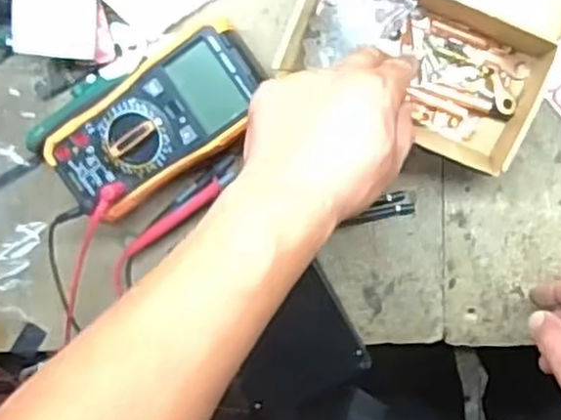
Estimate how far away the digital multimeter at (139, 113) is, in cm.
55.1
